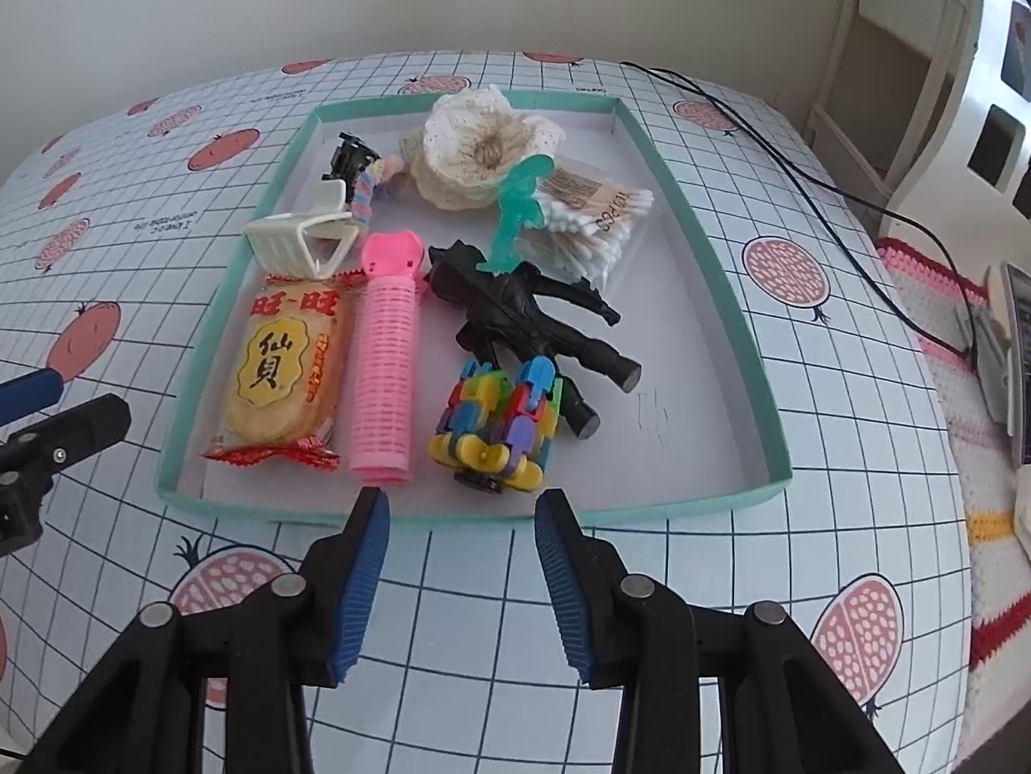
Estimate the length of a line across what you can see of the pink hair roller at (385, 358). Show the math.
True size ≈ 2.6 cm
Endpoints: (352, 356), (417, 361)
Size in pixels = √((417 − 352)² + (361 − 356)²) = 65 px
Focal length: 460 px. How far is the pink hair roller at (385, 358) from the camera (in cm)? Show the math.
Depth = focal length × true size / size in pixels = 460 × 2.6 / 65 = 18.4 cm
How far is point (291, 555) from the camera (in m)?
0.151
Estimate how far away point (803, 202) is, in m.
0.254
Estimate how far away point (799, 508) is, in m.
0.149
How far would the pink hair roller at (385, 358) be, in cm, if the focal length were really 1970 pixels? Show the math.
Depth = focal length × true size / size in pixels = 1970 × 2.6 / 65 = 78.8 cm
